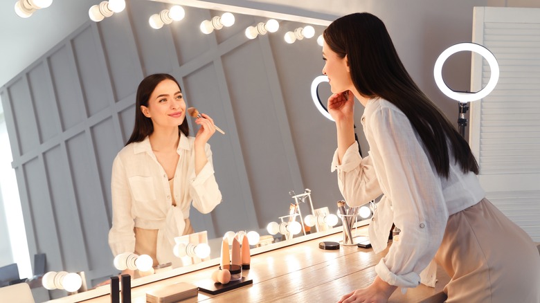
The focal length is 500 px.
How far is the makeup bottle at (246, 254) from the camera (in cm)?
164.1
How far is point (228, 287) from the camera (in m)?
1.446
